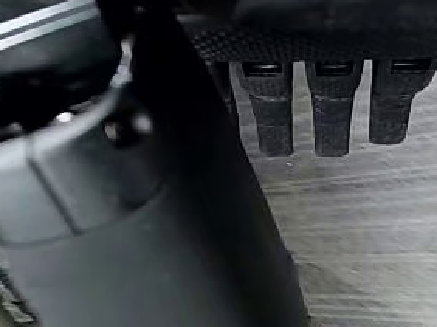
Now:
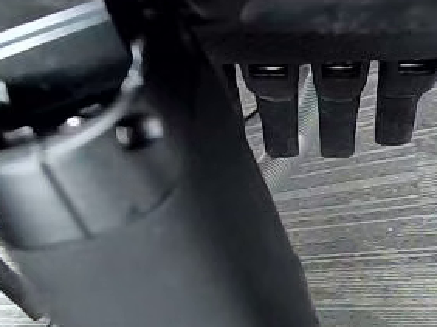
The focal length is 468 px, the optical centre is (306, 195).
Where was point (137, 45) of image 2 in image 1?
on the gripper
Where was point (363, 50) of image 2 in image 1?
on the gripper
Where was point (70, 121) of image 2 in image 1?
on the gripper
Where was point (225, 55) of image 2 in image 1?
on the gripper
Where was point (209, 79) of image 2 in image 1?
on the gripper
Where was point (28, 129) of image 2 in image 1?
on the gripper
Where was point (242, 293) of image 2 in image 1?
on the gripper
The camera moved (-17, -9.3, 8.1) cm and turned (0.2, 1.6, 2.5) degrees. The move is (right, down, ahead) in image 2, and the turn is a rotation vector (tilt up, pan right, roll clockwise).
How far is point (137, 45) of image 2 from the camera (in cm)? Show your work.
In image 1: it moves with the camera, so can't triangulate
Depth by eye ≈ 5.4 cm
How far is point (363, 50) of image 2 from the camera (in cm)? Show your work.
In image 1: it moves with the camera, so can't triangulate
Depth by eye ≈ 9.7 cm
